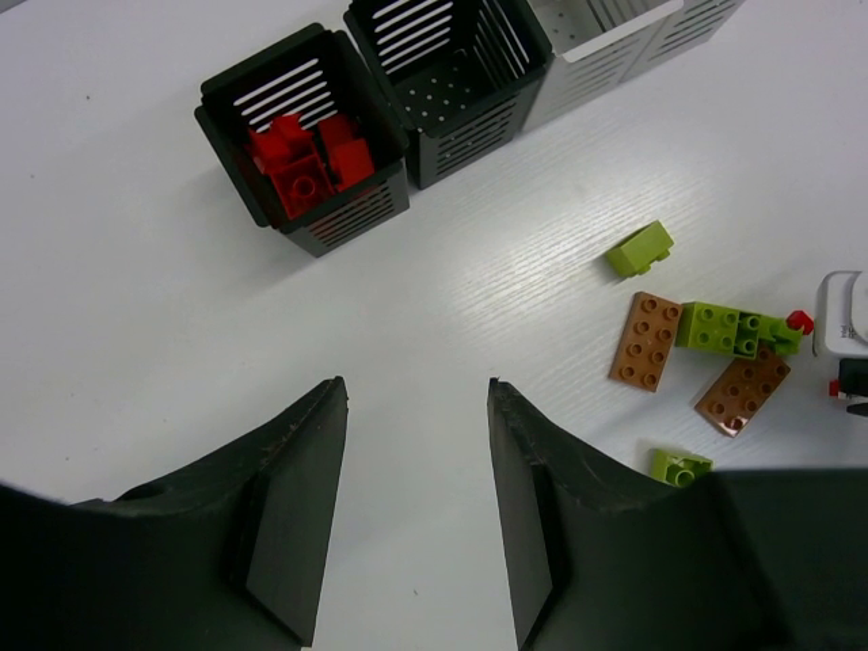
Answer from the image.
If the orange brick @ (653, 322) is nudged a bit to the right in the camera view, does the horizontal gap between it and the red lego @ (800, 322) shrink?
Answer:
yes
If a crop box centered on the red lego @ (800, 322) were slid until it was centered on the orange brick @ (653, 322), would it slide left or right?
Answer:
left
